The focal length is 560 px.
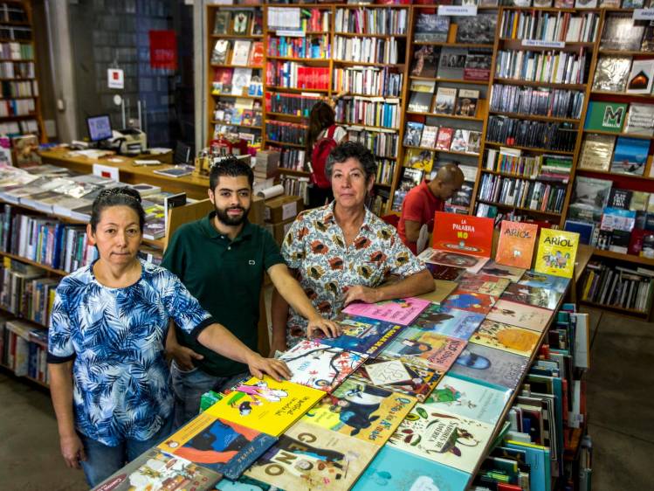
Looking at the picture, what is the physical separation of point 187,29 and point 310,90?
91.8 inches

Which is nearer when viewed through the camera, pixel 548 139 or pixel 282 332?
pixel 282 332

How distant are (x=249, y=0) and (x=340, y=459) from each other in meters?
7.05

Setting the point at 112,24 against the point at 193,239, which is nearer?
the point at 193,239

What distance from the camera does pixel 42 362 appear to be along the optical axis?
382 centimetres

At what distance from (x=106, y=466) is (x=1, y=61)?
313 inches

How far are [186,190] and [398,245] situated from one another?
9.94ft

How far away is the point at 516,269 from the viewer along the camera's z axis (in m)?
2.82

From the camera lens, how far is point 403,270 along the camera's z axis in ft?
8.09

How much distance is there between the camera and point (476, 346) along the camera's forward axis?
2019mm

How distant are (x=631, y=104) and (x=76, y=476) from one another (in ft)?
18.2

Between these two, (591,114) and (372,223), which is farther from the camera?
(591,114)

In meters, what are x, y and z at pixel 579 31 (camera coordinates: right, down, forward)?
(2.42, -2.05, 5.40)

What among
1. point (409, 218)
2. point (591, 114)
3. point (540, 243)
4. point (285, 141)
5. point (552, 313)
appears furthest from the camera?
point (285, 141)

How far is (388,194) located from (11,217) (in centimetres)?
423

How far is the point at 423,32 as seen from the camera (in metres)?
6.13

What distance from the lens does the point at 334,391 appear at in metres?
1.66

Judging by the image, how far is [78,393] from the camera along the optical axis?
196cm

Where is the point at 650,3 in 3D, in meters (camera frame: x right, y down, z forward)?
(2.93, -2.19, 5.13)

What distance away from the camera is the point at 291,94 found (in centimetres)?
710

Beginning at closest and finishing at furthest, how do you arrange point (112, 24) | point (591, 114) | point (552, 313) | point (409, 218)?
point (552, 313), point (409, 218), point (591, 114), point (112, 24)

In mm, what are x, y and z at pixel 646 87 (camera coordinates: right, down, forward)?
(2960, -1461, 5238)

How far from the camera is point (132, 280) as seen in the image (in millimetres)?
1878
